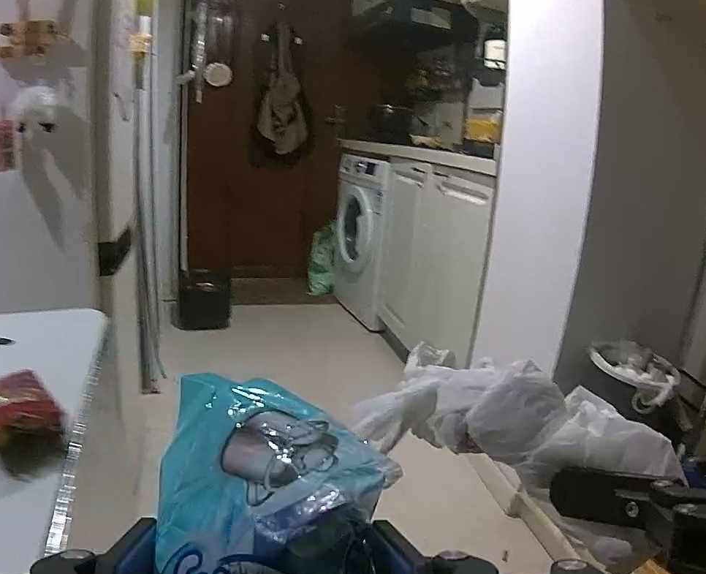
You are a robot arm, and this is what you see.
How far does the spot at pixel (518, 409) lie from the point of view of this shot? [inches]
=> About 7.8 in.
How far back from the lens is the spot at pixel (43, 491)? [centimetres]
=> About 24.6 cm.
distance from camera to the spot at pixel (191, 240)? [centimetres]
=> About 306.0 cm.
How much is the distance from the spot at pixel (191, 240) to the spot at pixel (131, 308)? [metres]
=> About 1.741 m.
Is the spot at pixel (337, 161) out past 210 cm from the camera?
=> Yes.
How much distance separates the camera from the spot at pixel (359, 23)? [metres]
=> About 2.887 m.
